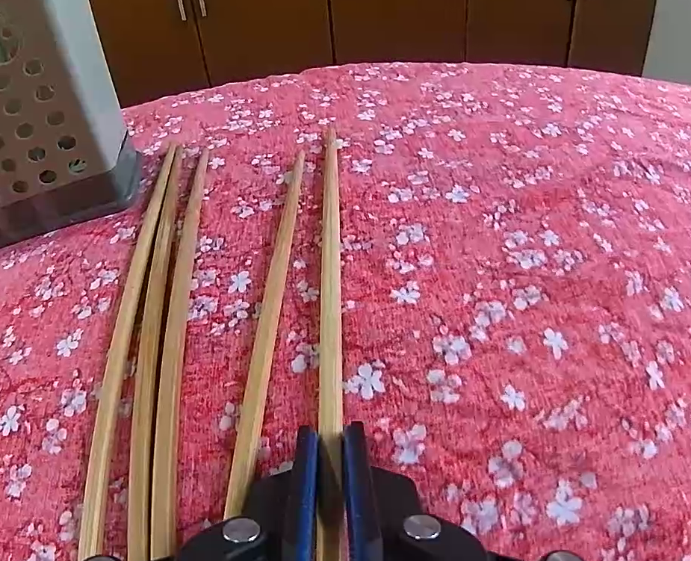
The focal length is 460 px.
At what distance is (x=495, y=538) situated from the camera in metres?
0.10

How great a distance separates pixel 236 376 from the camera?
0.477ft

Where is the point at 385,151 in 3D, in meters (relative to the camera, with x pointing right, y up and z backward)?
(0.021, 0.068, -0.236)

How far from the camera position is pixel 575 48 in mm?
1315

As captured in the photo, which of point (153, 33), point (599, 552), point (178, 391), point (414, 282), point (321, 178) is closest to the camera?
point (599, 552)

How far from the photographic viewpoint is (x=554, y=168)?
22.5cm

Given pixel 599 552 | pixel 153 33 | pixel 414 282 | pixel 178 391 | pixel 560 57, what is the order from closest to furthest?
pixel 599 552 → pixel 178 391 → pixel 414 282 → pixel 153 33 → pixel 560 57

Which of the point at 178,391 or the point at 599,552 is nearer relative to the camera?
the point at 599,552

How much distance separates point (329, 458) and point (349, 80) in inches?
10.54

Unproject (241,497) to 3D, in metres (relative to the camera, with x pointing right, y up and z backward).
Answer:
(-0.028, -0.059, -0.114)

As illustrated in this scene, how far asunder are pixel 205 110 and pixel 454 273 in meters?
0.21

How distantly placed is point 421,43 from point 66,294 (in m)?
1.39

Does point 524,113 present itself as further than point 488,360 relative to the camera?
Yes

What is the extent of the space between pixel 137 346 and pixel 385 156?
0.495 ft

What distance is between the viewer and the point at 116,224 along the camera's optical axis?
0.682ft

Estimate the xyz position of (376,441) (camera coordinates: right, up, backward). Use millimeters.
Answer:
(9, -46, -127)

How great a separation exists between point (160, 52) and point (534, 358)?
138.9 cm

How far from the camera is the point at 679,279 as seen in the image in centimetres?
16.6

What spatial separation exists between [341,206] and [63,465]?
0.15m

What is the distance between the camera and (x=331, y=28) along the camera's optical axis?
4.010ft

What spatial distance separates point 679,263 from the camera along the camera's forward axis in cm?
17.3

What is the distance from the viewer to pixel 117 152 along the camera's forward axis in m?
0.21

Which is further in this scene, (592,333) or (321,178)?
(321,178)
